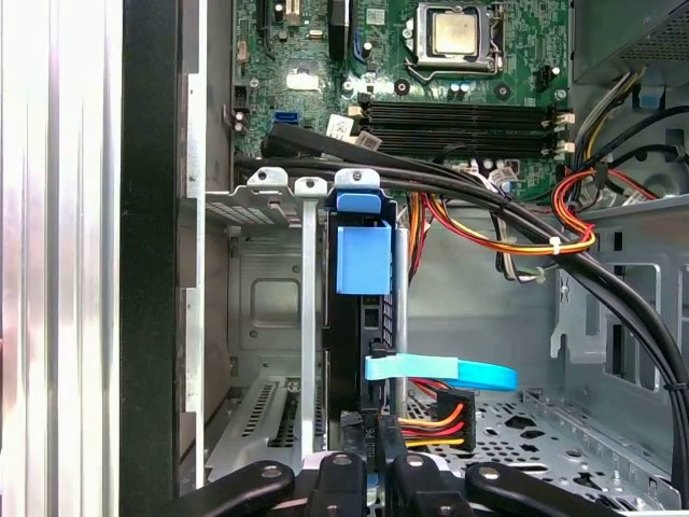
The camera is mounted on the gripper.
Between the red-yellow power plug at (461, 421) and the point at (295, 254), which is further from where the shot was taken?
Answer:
point at (295, 254)
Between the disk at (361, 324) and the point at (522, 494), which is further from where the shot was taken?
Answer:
disk at (361, 324)
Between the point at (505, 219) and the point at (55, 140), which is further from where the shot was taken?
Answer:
point at (55, 140)
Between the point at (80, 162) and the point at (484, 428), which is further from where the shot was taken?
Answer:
point at (80, 162)
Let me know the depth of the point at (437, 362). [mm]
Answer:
158
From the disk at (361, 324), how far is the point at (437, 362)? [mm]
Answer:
32
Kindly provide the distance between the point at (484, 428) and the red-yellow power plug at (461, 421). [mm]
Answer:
115
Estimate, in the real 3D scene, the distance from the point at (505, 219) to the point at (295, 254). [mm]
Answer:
143
